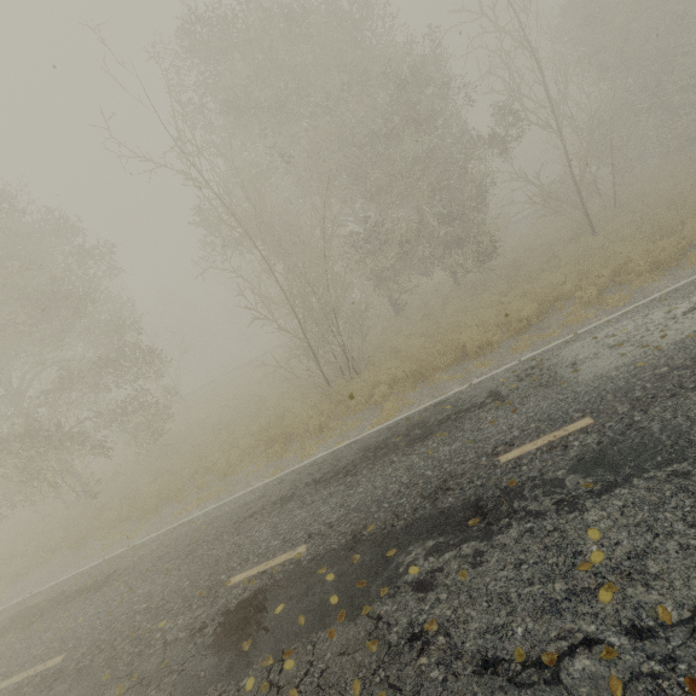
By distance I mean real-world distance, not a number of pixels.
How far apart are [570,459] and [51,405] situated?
1801 cm

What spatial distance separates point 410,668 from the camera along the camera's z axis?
3.98 meters

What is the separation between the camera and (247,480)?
1142 centimetres

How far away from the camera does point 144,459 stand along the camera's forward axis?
1972 cm

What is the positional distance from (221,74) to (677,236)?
18.2m

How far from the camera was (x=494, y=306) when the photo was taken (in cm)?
1556

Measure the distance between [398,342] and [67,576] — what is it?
1370 cm

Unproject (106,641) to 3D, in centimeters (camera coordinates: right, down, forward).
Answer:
(-424, 513, 678)

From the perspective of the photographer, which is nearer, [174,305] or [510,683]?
[510,683]

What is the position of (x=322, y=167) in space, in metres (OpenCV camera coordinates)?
(-0.87, -5.90, 12.45)

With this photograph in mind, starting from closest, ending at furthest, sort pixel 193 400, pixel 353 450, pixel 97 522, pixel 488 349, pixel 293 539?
1. pixel 293 539
2. pixel 353 450
3. pixel 488 349
4. pixel 97 522
5. pixel 193 400

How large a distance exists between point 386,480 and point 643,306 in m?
7.16

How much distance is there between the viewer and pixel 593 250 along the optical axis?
1551 cm

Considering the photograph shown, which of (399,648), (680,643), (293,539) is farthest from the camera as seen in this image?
(293,539)

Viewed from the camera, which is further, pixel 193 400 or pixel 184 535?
pixel 193 400

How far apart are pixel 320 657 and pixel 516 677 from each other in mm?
2178

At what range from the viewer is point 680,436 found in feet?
16.4

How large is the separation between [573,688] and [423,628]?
57.5 inches

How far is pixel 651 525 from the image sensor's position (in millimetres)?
4159

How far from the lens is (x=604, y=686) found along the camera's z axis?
3192 millimetres

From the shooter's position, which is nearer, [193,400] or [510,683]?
[510,683]

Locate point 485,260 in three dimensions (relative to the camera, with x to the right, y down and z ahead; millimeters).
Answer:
(6772, -4370, 19332)

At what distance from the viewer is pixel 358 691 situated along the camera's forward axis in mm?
4001
